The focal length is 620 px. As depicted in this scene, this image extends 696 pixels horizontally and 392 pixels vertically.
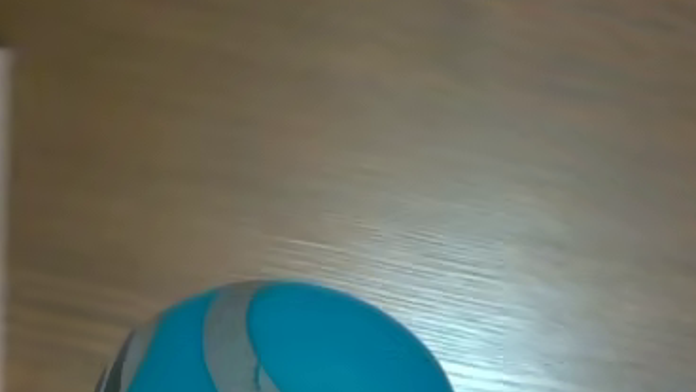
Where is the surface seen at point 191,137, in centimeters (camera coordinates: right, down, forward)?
(-5.7, -2.1, 21.7)

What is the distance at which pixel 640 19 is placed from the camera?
22.1 cm

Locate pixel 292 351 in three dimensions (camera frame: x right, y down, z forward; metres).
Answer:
(-0.007, 0.020, 0.077)

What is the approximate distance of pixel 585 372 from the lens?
0.903 ft

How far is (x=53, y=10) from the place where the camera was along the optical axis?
7.68 inches

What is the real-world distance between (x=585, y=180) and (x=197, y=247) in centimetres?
14.7

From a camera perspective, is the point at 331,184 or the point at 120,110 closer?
the point at 120,110

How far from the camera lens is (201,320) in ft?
0.267

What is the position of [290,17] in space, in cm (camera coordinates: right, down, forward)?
(-2.0, -5.9, 20.7)

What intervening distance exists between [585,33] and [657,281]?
10.6cm

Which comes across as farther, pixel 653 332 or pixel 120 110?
pixel 653 332

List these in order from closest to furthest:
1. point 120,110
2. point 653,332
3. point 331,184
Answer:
point 120,110 < point 331,184 < point 653,332

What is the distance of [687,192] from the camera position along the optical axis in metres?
0.248

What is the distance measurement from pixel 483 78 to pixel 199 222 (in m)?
0.115

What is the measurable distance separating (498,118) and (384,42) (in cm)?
4.9

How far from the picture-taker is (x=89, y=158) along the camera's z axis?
0.706 ft

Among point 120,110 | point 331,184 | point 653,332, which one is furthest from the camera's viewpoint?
point 653,332

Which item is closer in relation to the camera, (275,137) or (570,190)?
(275,137)

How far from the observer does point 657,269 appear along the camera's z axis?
0.259 m

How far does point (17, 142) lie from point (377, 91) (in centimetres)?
13.1

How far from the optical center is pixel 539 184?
240 mm

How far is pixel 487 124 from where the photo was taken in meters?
0.228

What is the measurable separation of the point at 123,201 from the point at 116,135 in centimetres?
2.6
